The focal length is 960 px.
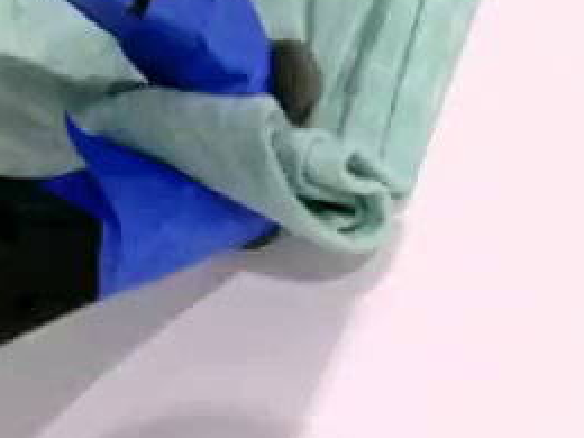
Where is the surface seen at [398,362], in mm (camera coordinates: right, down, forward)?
(16, 23, 141)

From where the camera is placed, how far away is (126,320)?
16.6cm

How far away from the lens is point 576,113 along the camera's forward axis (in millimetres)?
135

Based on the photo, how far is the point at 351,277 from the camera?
147 millimetres

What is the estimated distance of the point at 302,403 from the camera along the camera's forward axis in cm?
14.5

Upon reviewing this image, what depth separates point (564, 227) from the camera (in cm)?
13.3

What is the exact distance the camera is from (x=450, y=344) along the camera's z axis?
138mm

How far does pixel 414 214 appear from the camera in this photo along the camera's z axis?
0.14m

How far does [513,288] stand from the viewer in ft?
0.44

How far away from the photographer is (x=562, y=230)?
0.13 m
